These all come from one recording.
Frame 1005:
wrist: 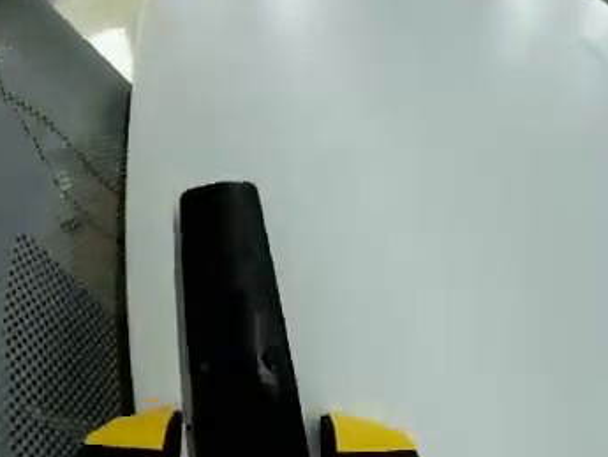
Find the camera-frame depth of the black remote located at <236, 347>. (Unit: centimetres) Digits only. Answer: 12.1
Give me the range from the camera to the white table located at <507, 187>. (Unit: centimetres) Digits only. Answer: 19.7
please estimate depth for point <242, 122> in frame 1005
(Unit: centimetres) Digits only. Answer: 21.7
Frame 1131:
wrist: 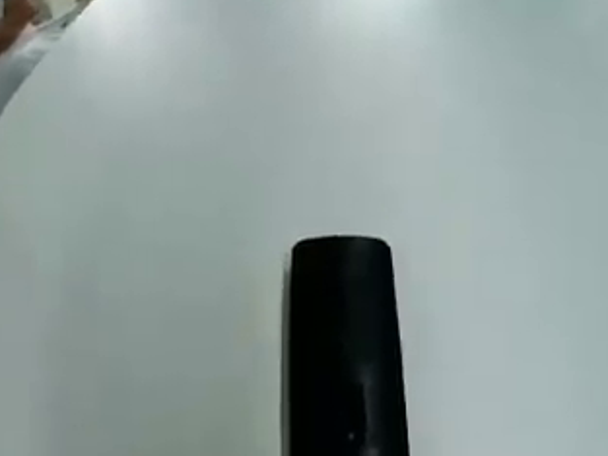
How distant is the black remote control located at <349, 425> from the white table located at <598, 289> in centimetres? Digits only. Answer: 13.0
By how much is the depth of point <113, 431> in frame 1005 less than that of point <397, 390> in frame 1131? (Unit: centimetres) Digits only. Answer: 4.0
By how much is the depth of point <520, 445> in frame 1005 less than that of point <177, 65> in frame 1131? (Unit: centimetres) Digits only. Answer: 15.8
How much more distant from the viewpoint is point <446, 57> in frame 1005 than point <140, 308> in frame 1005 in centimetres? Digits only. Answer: 13.3
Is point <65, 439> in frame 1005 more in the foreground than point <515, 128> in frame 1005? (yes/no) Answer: yes
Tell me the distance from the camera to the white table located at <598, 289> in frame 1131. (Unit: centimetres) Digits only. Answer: 14.8
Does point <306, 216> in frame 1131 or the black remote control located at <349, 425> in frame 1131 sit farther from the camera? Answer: point <306, 216> in frame 1131
